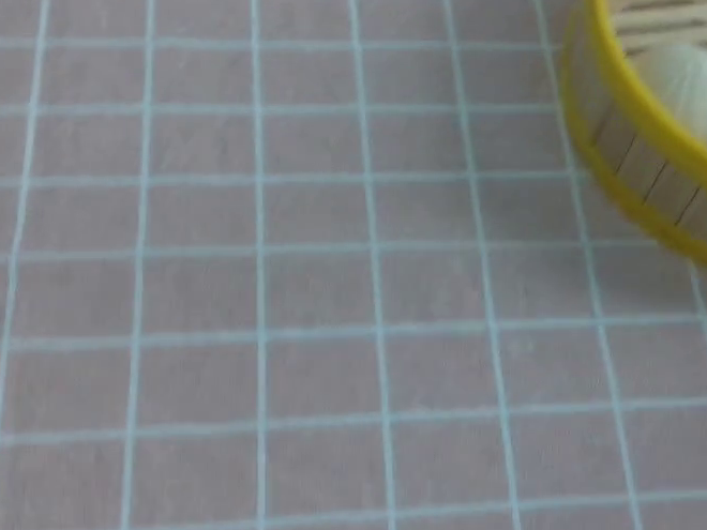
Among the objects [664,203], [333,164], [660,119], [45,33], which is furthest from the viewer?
[45,33]

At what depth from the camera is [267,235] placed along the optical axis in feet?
1.399

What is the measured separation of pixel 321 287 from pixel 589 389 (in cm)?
12.1

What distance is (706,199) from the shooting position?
38.9 cm

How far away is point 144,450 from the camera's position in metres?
0.379

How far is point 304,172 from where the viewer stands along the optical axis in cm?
44.3

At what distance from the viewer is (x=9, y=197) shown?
432 mm

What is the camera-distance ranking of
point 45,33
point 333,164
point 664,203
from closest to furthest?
point 664,203 < point 333,164 < point 45,33

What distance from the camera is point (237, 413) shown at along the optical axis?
38.7 cm

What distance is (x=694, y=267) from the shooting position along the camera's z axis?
16.70 inches

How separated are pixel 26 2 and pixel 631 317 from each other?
32.0cm

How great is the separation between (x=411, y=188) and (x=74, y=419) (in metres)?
0.170

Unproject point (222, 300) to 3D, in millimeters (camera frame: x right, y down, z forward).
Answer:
(-54, 15, 410)

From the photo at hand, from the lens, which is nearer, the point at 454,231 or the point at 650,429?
the point at 650,429

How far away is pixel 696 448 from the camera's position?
0.384 meters

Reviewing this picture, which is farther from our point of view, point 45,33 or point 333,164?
point 45,33

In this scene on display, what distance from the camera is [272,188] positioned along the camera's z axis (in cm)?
43.8

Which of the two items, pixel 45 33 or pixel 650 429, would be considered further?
pixel 45 33

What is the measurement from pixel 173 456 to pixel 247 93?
176 millimetres

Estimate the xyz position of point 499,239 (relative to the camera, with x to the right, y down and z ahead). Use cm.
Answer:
(6.5, -1.2, 42.8)

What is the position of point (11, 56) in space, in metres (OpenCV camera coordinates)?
(-0.155, -0.096, 0.468)

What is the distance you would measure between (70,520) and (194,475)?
0.147 feet

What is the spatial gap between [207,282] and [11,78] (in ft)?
0.456
